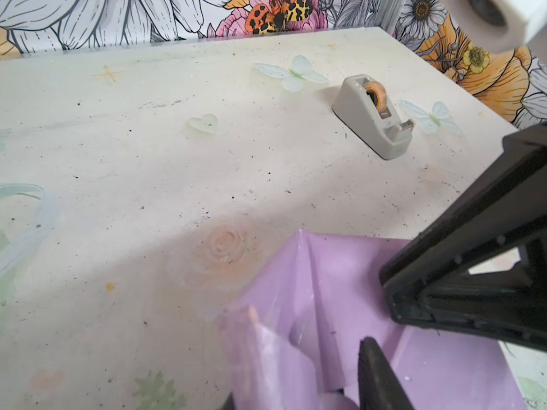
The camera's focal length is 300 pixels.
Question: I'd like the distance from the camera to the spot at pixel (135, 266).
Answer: 10.4 inches from the camera.

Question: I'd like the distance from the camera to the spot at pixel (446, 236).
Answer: 4.5 inches from the camera.

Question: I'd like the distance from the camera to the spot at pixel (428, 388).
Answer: 4.2 inches from the camera.

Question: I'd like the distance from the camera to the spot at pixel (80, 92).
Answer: 14.8 inches from the camera.

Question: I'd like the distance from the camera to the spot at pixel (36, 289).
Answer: 9.7 inches from the camera.

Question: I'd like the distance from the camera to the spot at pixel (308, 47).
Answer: 21.4 inches from the camera.

